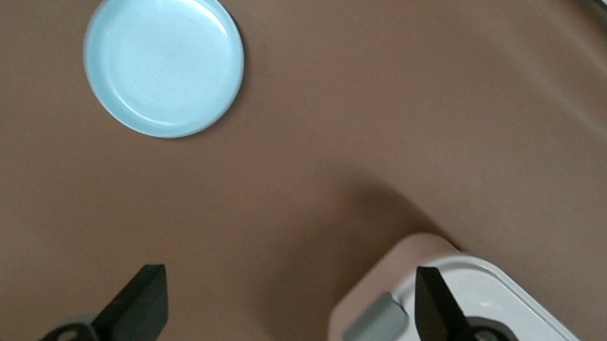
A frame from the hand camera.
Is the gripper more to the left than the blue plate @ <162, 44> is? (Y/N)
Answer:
N
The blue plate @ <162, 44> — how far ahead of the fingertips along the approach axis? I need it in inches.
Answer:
About 13.9 inches, forward only.
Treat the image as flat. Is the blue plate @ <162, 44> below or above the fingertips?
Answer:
In the image, the blue plate @ <162, 44> is above the fingertips.
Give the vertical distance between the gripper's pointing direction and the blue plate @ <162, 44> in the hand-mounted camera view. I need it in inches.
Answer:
Go 5.3 inches up.
